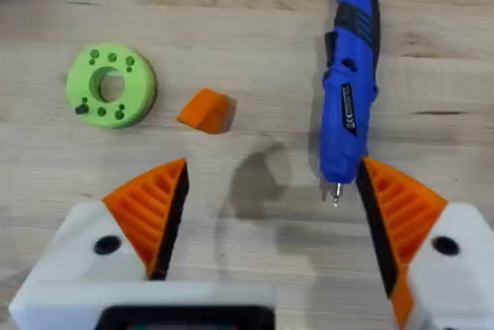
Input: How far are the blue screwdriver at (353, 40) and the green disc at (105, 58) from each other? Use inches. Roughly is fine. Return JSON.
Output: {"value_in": 10}
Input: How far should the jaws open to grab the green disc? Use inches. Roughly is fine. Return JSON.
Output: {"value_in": 4}
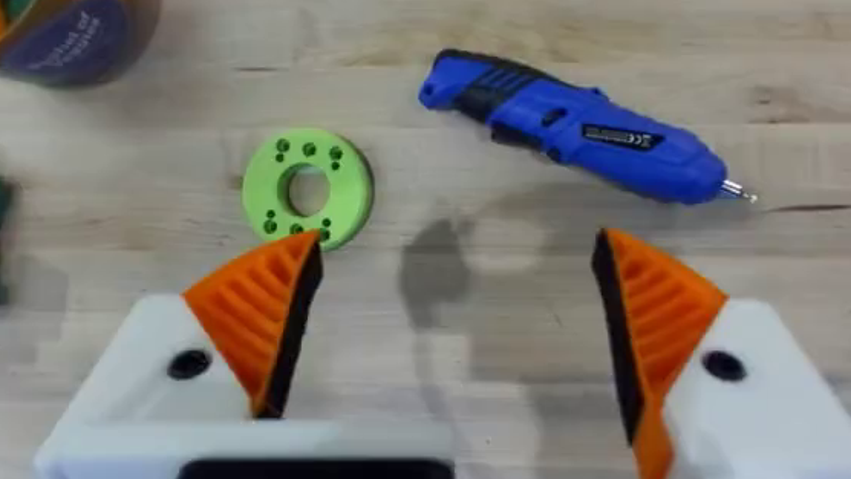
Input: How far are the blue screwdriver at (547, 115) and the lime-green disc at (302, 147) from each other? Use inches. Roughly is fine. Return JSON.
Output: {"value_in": 7}
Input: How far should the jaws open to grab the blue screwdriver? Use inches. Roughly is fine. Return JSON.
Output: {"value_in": 2}
